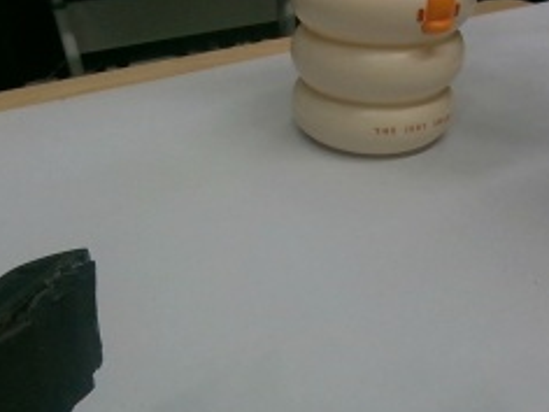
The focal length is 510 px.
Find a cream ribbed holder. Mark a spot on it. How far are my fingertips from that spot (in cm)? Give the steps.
Where the fingertips would meet: pixel (338, 287), depth ≈ 11.4 cm
Cream ribbed holder: pixel (375, 38), depth ≈ 25.9 cm
Ahead = object depth - fingertip depth = 25.9 - 11.4 = 14.5 cm
Right of the fingertips ≈ 3.1 cm
Down from the fingertips ≈ -11.8 cm
Total distance = √(ahead² + right² + down²) = √(14.5² + 3.1² + (-11.8)²) = 18.9 cm
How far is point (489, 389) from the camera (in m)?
0.179
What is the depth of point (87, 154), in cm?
31.1
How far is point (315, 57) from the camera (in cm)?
28.0
